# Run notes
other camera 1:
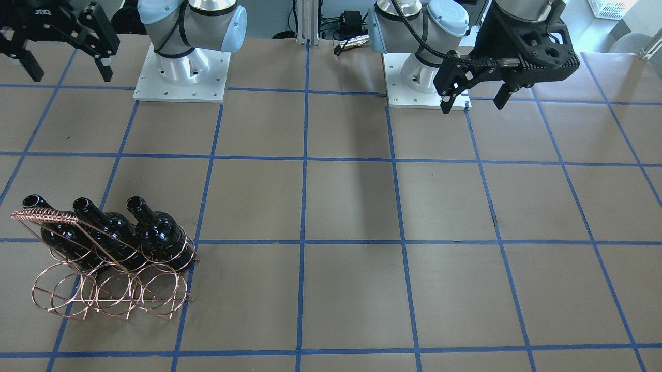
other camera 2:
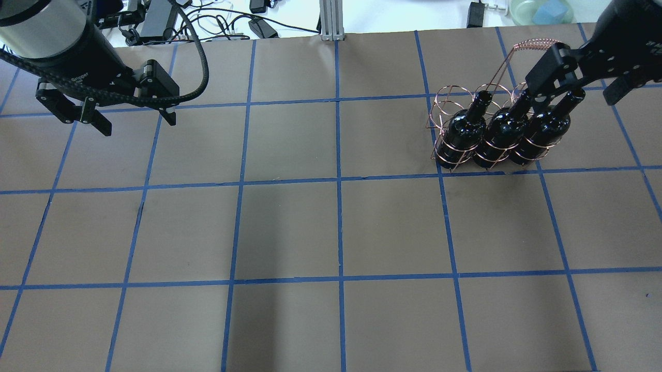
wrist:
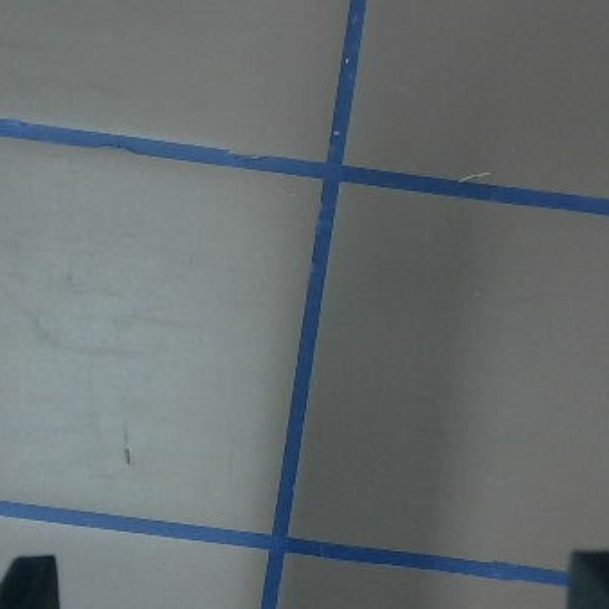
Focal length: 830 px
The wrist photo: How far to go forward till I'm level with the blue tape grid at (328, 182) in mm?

358 mm in the pointing direction.

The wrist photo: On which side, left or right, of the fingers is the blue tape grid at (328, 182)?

Easy: right.

